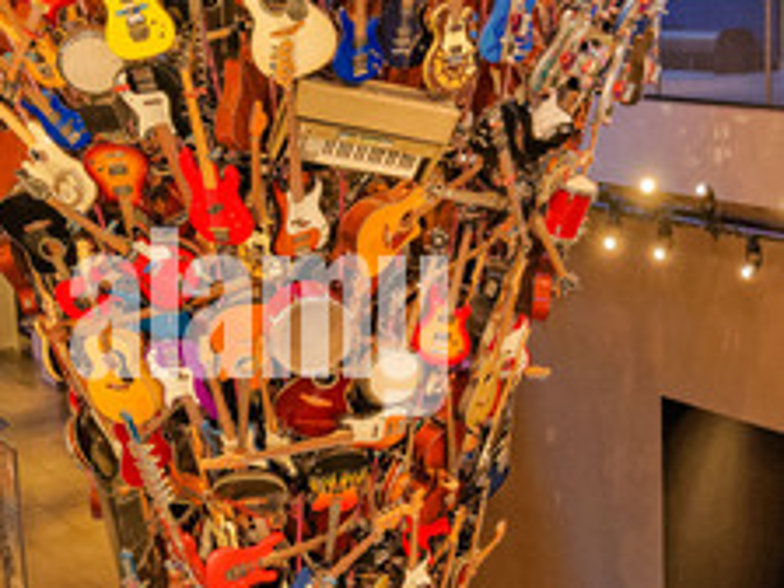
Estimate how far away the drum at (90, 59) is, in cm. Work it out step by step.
Edges: (89, 29), (89, 98)
Physical size ≈ 18.0 cm
Size in the image = 98 − 29 = 69 px
Focal length ≈ 1700 px
Depth = focal length × physical size / size in the image = 1700 × 18.0 / 69 = 443.5 cm
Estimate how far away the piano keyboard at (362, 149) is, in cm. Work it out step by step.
Edges: (300, 141), (423, 164)
Physical size ≈ 32.3 cm
Size in the image = √((423 − 300)² + (164 − 141)²) = 125 px
Depth = focal length × physical size / size in the image = 1700 × 32.3 / 125 = 439.3 cm
